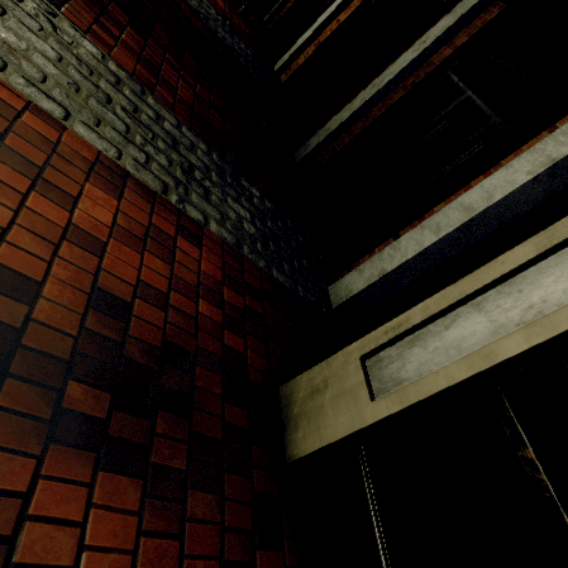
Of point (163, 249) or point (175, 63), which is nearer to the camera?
point (163, 249)

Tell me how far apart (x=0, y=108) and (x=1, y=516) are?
1969 mm

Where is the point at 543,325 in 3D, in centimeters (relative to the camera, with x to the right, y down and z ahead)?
(110, 18, 166)

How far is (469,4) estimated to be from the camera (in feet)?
16.8

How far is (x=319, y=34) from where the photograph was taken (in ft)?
28.7

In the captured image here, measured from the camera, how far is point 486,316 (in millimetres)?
1925

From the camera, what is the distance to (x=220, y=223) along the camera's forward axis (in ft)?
10.7

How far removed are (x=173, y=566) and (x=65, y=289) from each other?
4.03 feet

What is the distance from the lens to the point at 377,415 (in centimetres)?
198

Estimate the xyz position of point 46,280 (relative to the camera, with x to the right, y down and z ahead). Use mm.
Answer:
(-1019, -6, 1809)

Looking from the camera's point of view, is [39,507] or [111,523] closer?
[39,507]

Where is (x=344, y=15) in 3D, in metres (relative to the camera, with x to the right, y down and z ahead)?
(1.21, -5.19, 8.33)

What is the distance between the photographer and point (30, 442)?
138 cm

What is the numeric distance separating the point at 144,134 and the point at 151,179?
493 mm

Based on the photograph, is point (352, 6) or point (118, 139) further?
point (352, 6)

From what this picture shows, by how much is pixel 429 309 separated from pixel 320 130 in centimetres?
476

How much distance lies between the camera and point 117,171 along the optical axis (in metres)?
2.66

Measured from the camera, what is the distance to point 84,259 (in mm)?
2024

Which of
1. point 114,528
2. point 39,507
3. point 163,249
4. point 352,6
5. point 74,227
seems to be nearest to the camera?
point 39,507

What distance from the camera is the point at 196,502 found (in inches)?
66.5

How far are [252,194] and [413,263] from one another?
1700 millimetres

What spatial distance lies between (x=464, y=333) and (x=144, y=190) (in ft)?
7.06

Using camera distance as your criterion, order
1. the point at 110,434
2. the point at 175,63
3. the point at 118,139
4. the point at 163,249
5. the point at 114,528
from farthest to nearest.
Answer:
1. the point at 175,63
2. the point at 118,139
3. the point at 163,249
4. the point at 110,434
5. the point at 114,528
